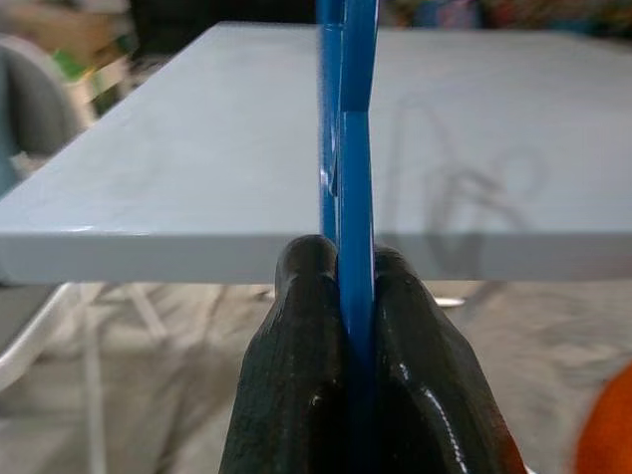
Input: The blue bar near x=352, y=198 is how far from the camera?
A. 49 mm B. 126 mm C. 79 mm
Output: C.
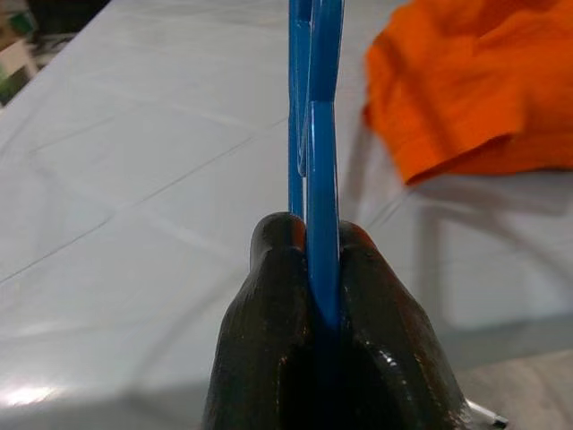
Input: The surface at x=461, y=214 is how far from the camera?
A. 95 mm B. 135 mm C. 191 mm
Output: C.
